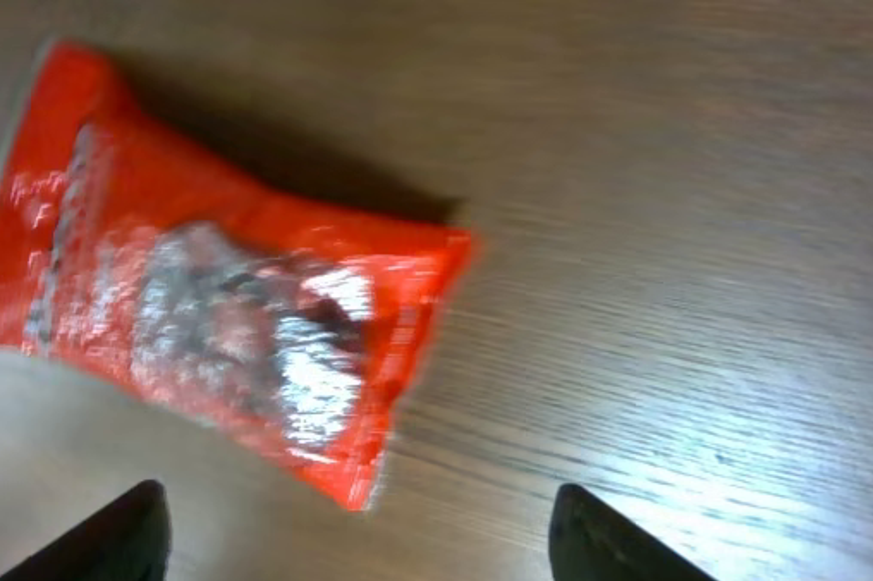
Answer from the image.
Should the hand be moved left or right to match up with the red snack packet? left
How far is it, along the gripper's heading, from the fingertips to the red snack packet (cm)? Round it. 8
